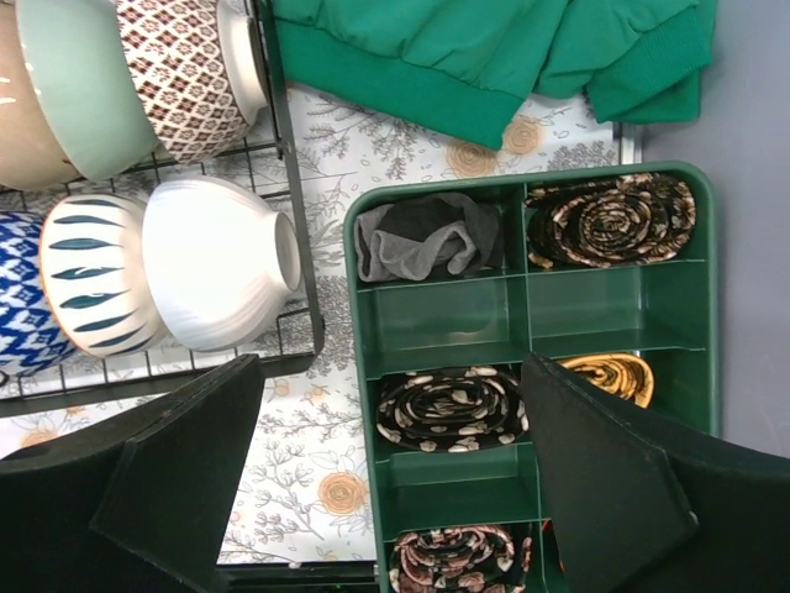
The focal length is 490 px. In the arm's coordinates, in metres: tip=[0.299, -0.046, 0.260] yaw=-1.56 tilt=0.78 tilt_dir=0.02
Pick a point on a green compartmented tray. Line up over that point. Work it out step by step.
Green compartmented tray: pixel (654, 311)
Spot straight below the gripper: (397, 297)
Offset right in the picture ≈ 0.202 m
Offset up in the picture ≈ -0.009 m
Picture right, in the arm's axes = (cos(yaw), sin(yaw)) = (cos(-1.56), sin(-1.56)) = (0.011, -1.000)
Picture up, in the arm's axes = (-sin(yaw), cos(yaw)) = (1.000, 0.011)
Move = offset right × picture right + offset up × picture up = 0.202 × (0.011, -1.000) + (-0.009) × (1.000, 0.011) = (-0.007, -0.202) m
Goal = tip + move = (0.299, -0.046) + (-0.007, -0.202) = (0.292, -0.248) m
Length of the move = √((-0.007)² + (-0.202)²) = 0.202 m
Lined up before moving (within 0.02 m)? 0.202 ≥ 0.02, so no
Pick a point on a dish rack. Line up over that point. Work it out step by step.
Dish rack: pixel (291, 345)
Spot straight below the gripper: (397, 297)
Offset right in the picture ≈ -0.087 m
Offset up in the picture ≈ -0.041 m
Picture right, in the arm's axes = (cos(yaw), sin(yaw)) = (cos(-1.56), sin(-1.56)) = (0.011, -1.000)
Picture up, in the arm's axes = (-sin(yaw), cos(yaw)) = (1.000, 0.011)
Move = offset right × picture right + offset up × picture up = -0.087 × (0.011, -1.000) + (-0.041) × (1.000, 0.011) = (-0.042, 0.087) m
Goal = tip + move = (0.299, -0.046) + (-0.042, 0.087) = (0.257, 0.041) m
Length of the move = √((-0.042)² + 0.087²) = 0.097 m
Lined up before moving (within 0.02 m)? 0.097 ≥ 0.02, so no
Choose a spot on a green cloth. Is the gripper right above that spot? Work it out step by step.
Green cloth: pixel (451, 67)
Spot straight below the gripper: (397, 297)
Offset right in the picture ≈ 0.037 m
Offset up in the picture ≈ 0.163 m
Picture right, in the arm's axes = (cos(yaw), sin(yaw)) = (cos(-1.56), sin(-1.56)) = (0.011, -1.000)
Picture up, in the arm's axes = (-sin(yaw), cos(yaw)) = (1.000, 0.011)
Move = offset right × picture right + offset up × picture up = 0.037 × (0.011, -1.000) + 0.163 × (1.000, 0.011) = (0.163, -0.035) m
Goal = tip + move = (0.299, -0.046) + (0.163, -0.035) = (0.462, -0.081) m
Length of the move = √(0.163² + (-0.035)²) = 0.167 m
Lined up (within 0.02 m)? 0.167 ≥ 0.02, so no
